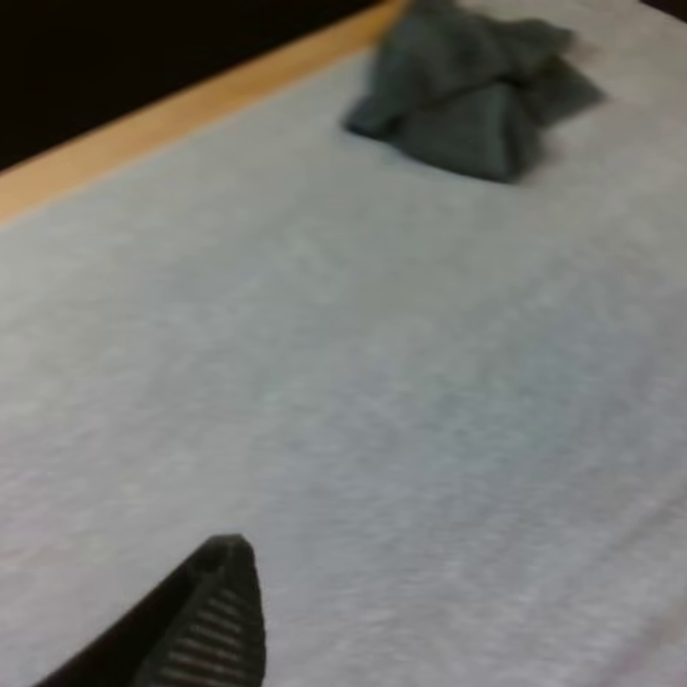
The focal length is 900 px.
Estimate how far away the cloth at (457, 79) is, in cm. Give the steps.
True size ≈ 14.8 cm
Edge pixels: (380, 46), (555, 122)
Apparent size = √((555 - 380)² + (122 - 46)²) = 191 px
Depth = focal length × true size / apparent size = 900 × 14.8 / 191 = 69.7 cm
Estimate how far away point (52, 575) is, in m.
0.430
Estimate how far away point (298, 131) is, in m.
0.648
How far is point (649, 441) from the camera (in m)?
0.478
